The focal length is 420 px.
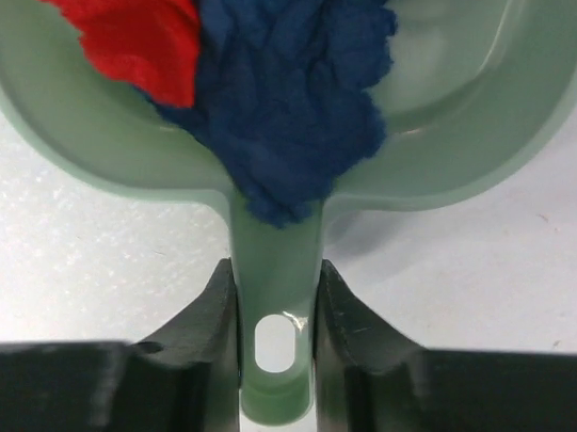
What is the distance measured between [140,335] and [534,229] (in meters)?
0.164

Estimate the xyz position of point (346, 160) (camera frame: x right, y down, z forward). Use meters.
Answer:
(0.015, -0.014, 0.108)

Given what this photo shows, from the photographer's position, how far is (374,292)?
166mm

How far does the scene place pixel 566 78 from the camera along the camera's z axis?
9.6 centimetres

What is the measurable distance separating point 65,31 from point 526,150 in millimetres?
117

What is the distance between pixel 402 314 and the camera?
0.563 feet

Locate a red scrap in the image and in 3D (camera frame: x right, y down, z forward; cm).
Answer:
(119, 16), at (-3.6, -4.3, 8.8)

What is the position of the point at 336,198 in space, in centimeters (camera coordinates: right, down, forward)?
(1.2, -0.4, 10.8)

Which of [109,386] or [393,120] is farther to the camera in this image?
[393,120]

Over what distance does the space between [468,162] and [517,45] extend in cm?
3.4

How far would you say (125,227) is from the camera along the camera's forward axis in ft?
0.502

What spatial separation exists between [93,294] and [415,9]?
15.6 cm

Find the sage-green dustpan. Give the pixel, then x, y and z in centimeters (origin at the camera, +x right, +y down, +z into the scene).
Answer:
(471,123), at (5.0, -2.5, 11.4)

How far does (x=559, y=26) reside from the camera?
9.9 cm

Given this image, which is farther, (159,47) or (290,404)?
(290,404)

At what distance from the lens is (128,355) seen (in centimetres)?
4.1

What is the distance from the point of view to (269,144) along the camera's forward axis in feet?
0.340

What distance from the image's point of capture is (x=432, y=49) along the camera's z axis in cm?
11.6

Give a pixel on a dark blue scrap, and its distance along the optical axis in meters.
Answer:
(290, 91), 0.101 meters
